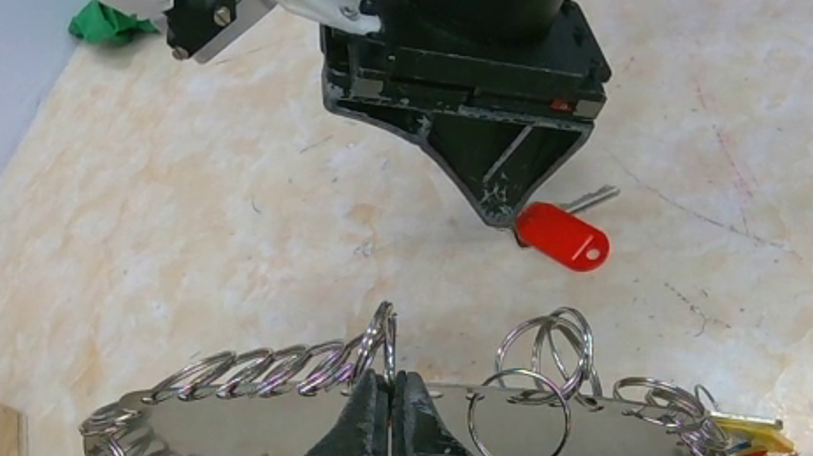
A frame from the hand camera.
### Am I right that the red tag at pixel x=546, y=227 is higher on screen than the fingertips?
yes

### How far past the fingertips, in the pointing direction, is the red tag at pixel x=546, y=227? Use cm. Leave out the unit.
15.3

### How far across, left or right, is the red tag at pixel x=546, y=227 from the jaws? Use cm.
right: 7.1

